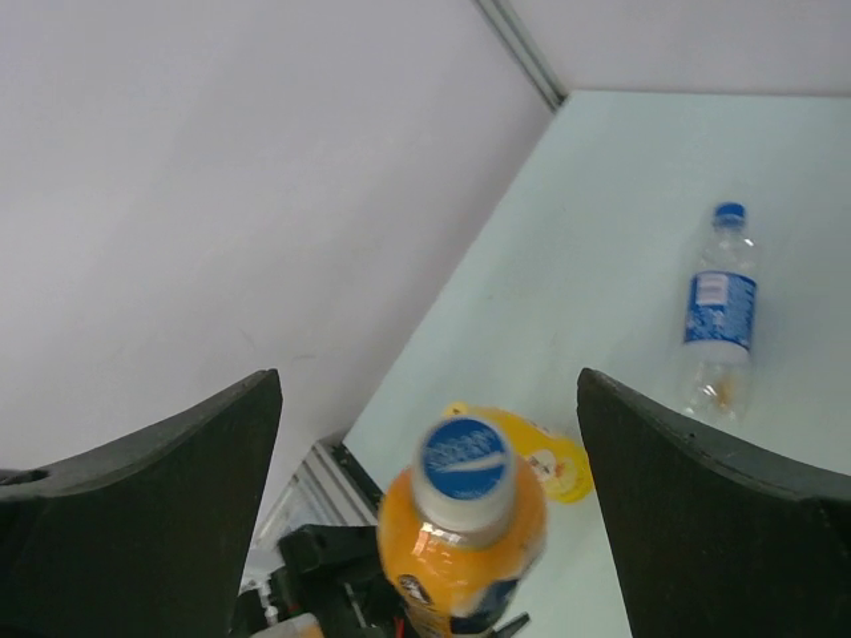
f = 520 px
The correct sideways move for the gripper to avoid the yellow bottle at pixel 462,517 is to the left.
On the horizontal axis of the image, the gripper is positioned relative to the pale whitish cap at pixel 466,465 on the left.
